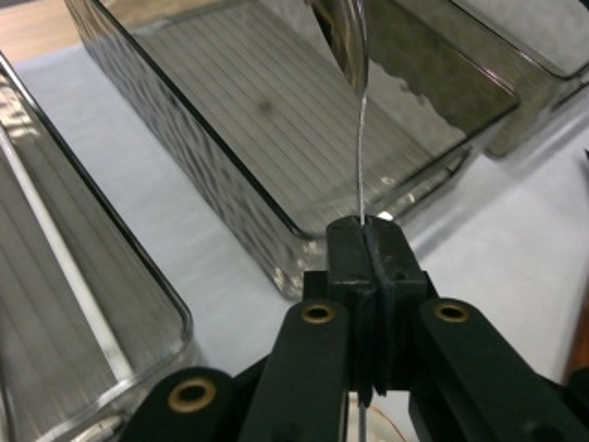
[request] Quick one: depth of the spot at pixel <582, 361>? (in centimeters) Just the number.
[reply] 20.1
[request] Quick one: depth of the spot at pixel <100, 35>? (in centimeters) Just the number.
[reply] 24.6
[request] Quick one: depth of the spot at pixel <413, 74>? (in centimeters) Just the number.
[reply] 25.9
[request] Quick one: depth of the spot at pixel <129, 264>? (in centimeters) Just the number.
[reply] 22.1
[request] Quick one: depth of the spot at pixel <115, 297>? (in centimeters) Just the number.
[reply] 21.1
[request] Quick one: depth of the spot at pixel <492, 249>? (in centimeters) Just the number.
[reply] 24.6
